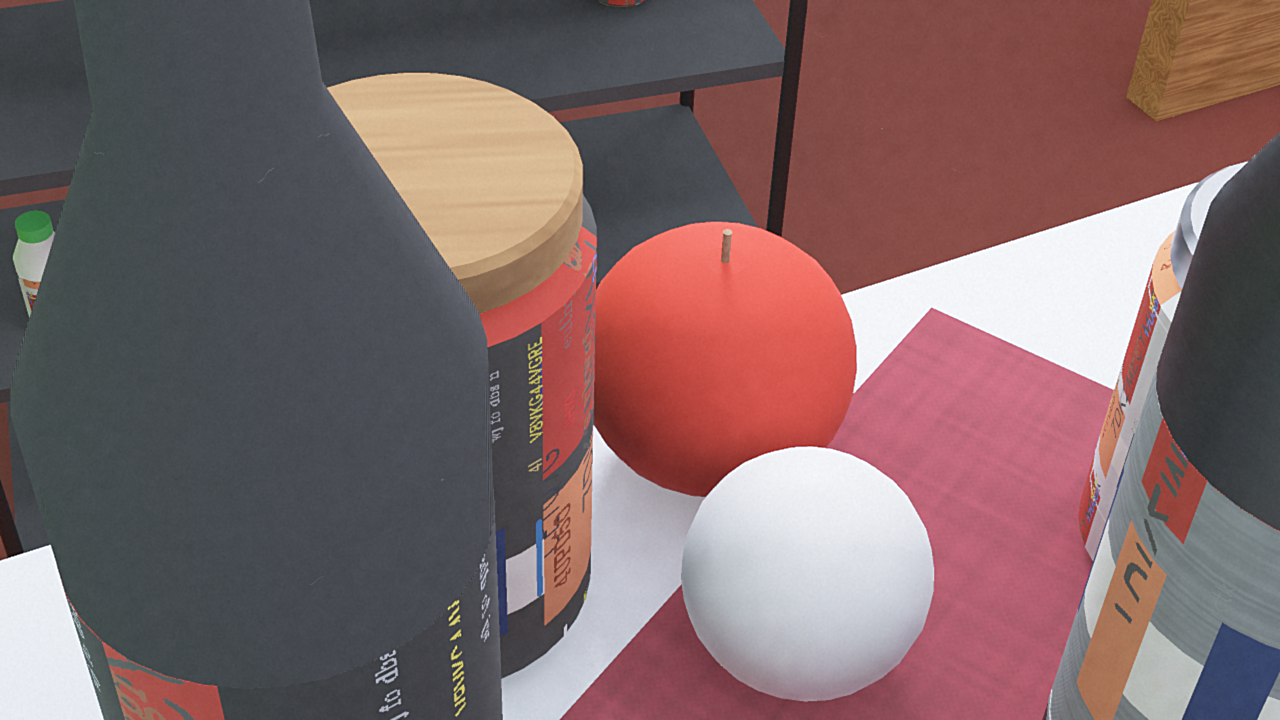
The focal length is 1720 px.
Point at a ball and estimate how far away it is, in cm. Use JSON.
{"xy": [807, 574], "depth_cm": 41.7}
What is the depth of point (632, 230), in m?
1.724
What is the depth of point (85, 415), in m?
0.251
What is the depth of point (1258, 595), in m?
0.319
